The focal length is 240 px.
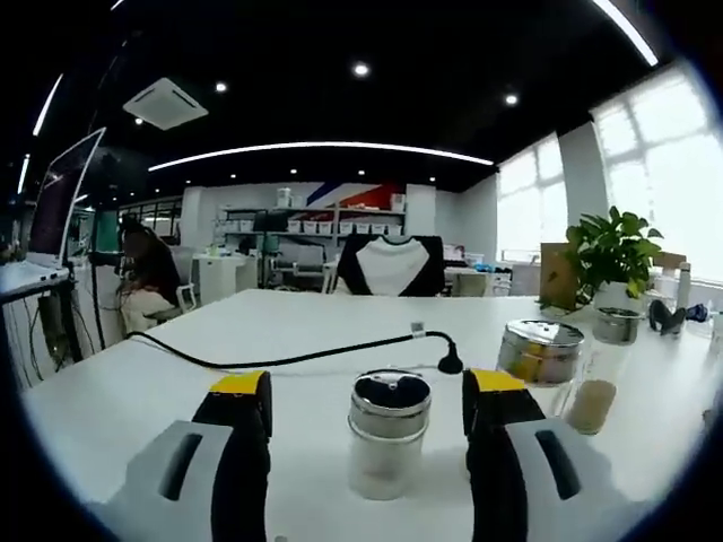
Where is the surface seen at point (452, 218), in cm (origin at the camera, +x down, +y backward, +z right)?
(-114.2, -508.5, 188.9)

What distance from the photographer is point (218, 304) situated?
567 millimetres

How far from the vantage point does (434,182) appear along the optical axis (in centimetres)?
496.4

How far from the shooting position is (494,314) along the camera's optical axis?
2.096 feet

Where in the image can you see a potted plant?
(612, 258)

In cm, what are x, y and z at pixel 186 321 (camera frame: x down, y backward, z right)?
(11.3, -39.2, -39.3)

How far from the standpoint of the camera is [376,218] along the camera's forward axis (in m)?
4.935

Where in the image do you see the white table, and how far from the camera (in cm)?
(282,328), 45.3 cm

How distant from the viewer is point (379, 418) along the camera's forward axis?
100 mm

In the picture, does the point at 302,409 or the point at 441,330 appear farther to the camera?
the point at 441,330

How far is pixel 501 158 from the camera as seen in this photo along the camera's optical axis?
3386 millimetres

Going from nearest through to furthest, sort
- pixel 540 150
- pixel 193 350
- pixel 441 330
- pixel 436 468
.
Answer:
1. pixel 436 468
2. pixel 193 350
3. pixel 441 330
4. pixel 540 150

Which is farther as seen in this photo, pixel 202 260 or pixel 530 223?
pixel 530 223

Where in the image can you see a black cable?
[294, 359]

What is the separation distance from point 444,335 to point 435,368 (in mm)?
54

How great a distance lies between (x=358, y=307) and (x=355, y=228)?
14.120 feet

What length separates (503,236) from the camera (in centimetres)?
357.1

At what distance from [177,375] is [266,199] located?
5.342 metres

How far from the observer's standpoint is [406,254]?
1.024m

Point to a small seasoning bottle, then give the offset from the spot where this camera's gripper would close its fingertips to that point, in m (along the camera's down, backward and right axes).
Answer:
(389, 443), offset (0.040, 0.026, 0.013)

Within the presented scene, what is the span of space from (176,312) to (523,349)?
2.051m
